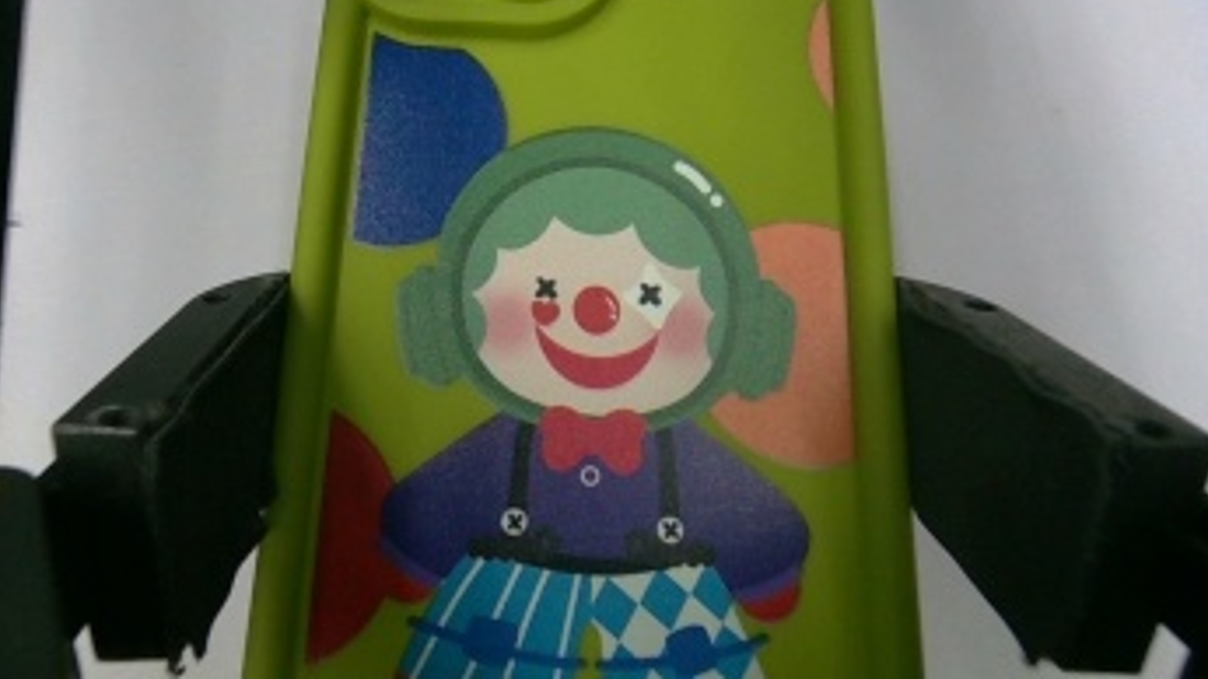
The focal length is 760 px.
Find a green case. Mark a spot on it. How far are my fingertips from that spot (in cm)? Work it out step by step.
Where the fingertips would meet: pixel (567, 303), depth ≈ 11.2 cm
Green case: pixel (593, 442), depth ≈ 7.9 cm
Ahead = object depth - fingertip depth = 7.9 - 11.2 = -3.3 cm
Right of the fingertips ≈ 0.0 cm
Down from the fingertips ≈ 1.3 cm
Straight-line distance = sqrt(ahead^2 + right^2 + down^2) = sqrt((-3.3)^2 + 0.0^2 + 1.3^2) = 3.5 cm
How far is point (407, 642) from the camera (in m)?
0.074
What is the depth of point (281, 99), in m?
0.194
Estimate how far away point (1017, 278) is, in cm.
17.1
